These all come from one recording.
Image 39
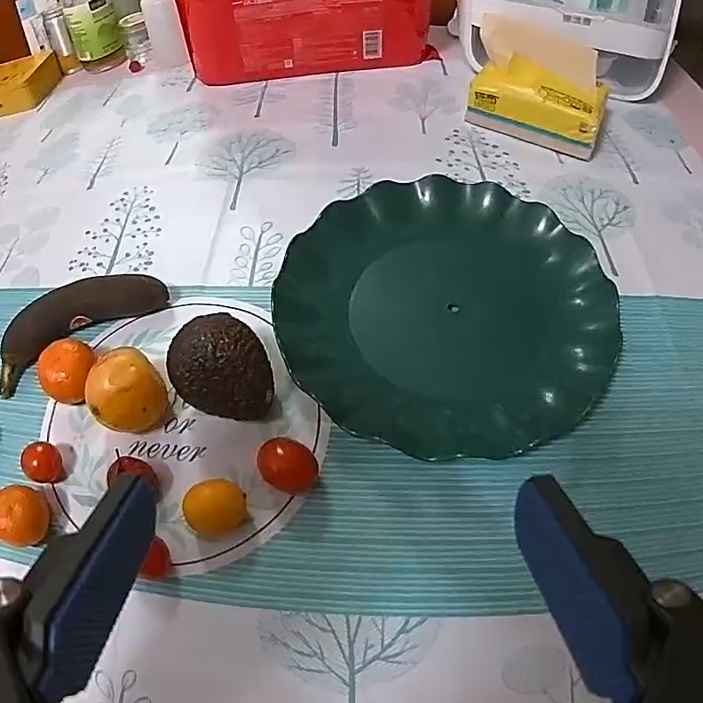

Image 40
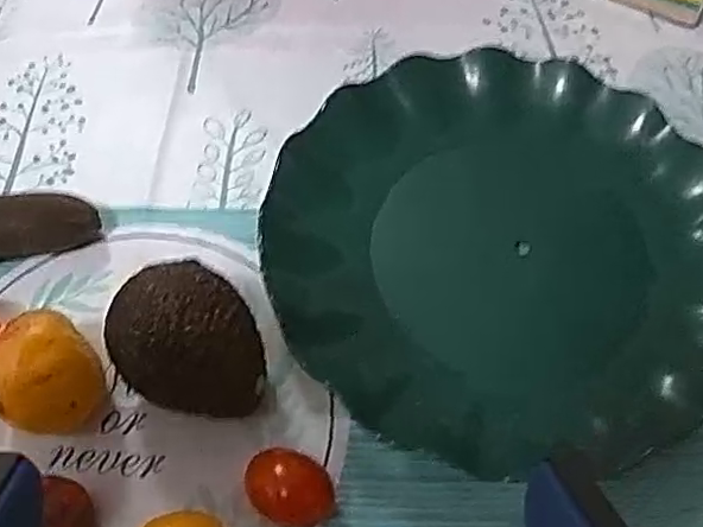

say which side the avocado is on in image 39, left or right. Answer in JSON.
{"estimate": "left"}
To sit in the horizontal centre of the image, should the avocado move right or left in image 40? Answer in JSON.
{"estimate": "right"}
